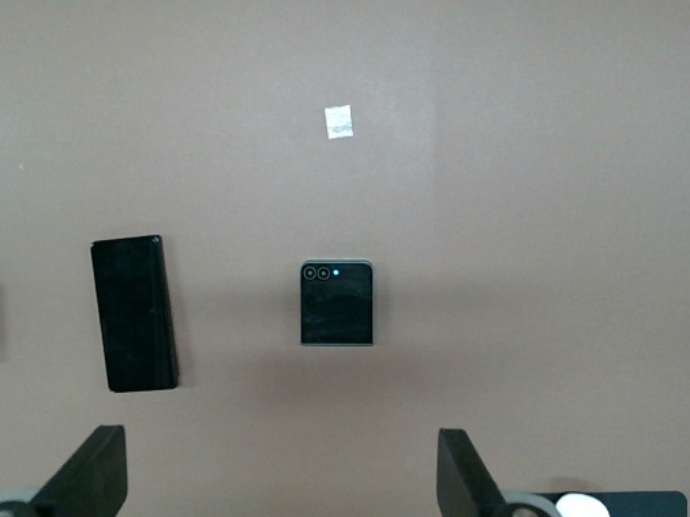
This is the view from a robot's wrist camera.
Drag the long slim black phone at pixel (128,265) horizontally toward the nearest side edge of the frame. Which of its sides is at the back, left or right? Right.
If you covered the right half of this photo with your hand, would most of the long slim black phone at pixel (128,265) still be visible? Yes.
